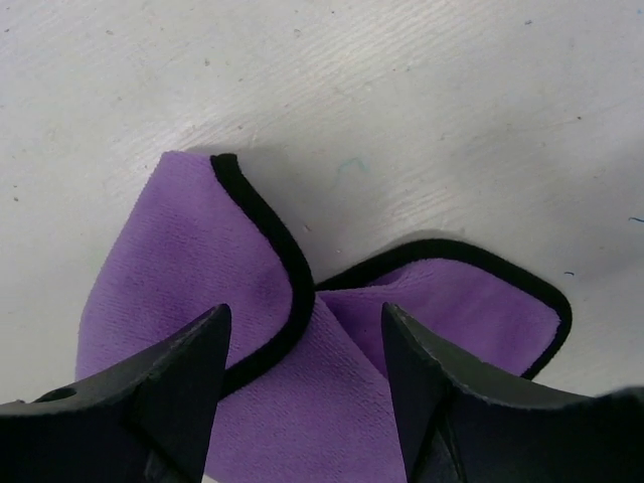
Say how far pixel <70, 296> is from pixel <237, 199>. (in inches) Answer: The distance is about 4.9 in.
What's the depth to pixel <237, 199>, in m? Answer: Maybe 0.154 m.
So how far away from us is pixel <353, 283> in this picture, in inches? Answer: Around 7.8 in.
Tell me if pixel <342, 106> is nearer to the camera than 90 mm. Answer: No.
